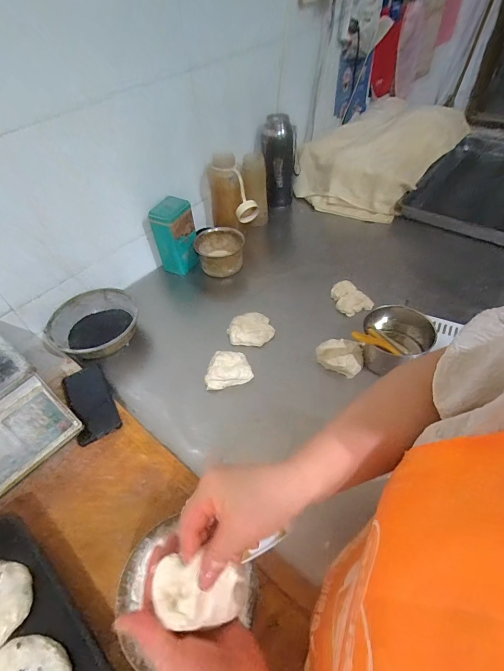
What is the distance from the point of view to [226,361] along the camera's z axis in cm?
70.3

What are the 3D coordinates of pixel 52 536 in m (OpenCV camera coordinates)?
(-0.287, 0.289, 0.504)

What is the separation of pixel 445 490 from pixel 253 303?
67.8cm

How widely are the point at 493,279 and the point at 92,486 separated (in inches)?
37.85

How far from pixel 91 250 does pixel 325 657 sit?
796mm

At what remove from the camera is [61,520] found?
0.518 m

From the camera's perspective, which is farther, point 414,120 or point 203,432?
point 414,120

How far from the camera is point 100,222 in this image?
770mm

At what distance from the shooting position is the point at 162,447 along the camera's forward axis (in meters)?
0.594

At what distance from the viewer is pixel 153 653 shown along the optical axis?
0.272 meters

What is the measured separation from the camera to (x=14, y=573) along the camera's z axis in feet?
1.501

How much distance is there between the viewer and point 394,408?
0.338 meters

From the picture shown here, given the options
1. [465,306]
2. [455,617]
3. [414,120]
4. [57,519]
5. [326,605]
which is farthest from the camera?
[414,120]

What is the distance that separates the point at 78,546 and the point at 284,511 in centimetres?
37.0

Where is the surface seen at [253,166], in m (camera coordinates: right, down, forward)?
(0.005, -0.426, 0.881)

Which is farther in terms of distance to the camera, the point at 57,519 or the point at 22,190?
the point at 22,190

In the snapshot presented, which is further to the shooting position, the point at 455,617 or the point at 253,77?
the point at 253,77

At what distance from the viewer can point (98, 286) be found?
830mm

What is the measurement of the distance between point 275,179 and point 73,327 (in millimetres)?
636

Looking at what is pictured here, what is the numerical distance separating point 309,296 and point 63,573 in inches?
26.95

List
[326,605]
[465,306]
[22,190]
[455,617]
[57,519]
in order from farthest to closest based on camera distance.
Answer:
[465,306] → [22,190] → [57,519] → [326,605] → [455,617]

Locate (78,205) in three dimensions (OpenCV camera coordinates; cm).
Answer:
(-35.9, -27.0, 72.7)

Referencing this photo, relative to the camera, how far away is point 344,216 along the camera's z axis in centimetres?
97.1
